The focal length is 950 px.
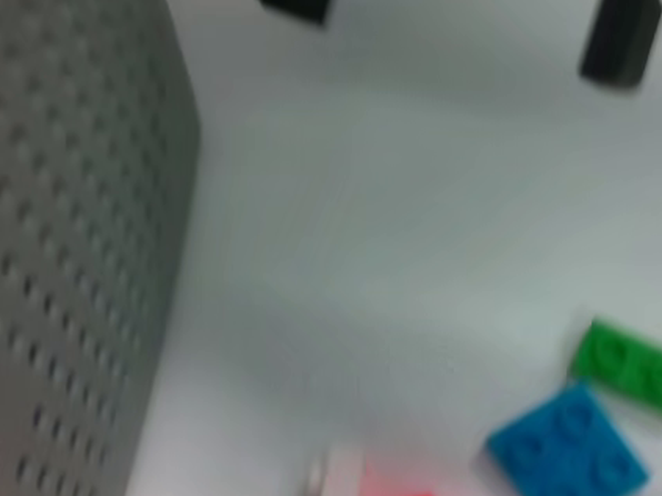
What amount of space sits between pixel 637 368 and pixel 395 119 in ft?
0.35

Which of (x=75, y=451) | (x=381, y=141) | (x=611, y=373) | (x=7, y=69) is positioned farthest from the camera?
(x=381, y=141)

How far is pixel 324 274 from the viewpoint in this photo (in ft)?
0.92

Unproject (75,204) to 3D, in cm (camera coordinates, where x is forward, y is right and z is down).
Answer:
(19.6, -5.2, -0.9)

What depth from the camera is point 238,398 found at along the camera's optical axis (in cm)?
26.7

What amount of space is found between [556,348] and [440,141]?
7.4 cm

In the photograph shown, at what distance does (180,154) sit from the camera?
0.27 metres

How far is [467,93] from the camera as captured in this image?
0.995 ft

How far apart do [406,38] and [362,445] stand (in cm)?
13.5

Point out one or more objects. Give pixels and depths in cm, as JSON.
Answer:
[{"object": "bin wall", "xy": [24, 299], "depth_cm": 17.7}, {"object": "green block", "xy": [633, 365], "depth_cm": 25.5}, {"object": "blue block", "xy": [568, 459], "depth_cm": 24.5}]

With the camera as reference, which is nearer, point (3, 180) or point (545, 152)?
point (3, 180)

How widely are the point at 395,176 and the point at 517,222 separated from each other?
40mm

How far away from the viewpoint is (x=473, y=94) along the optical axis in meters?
0.30

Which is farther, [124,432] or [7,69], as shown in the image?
[124,432]

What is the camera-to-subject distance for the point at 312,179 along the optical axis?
0.964 feet

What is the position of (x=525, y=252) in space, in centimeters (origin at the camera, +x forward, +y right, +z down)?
(27.9, 5.7, 0.1)

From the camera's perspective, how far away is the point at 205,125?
30.4cm

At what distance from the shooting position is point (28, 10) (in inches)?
6.61
